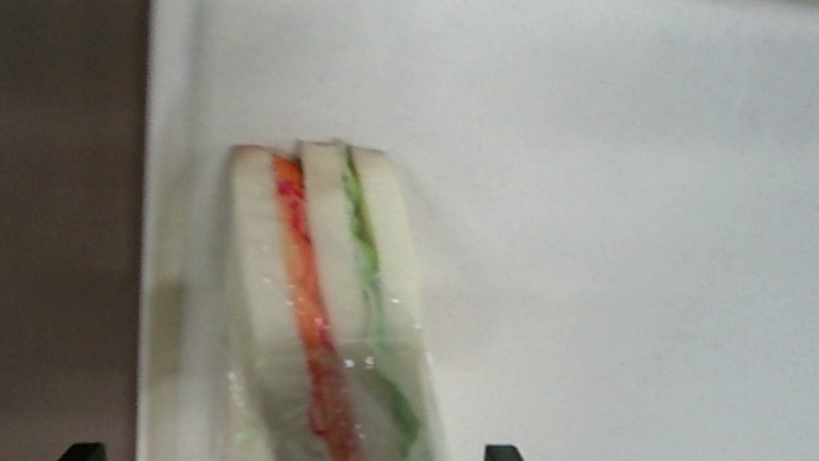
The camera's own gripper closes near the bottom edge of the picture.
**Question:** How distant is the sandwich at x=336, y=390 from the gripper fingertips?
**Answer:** 0.019 m.

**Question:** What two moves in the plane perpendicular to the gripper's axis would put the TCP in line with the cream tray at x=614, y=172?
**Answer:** Right 0.102 m, up 0.068 m.

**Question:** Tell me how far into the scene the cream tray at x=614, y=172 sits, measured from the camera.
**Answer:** 0.218 m.

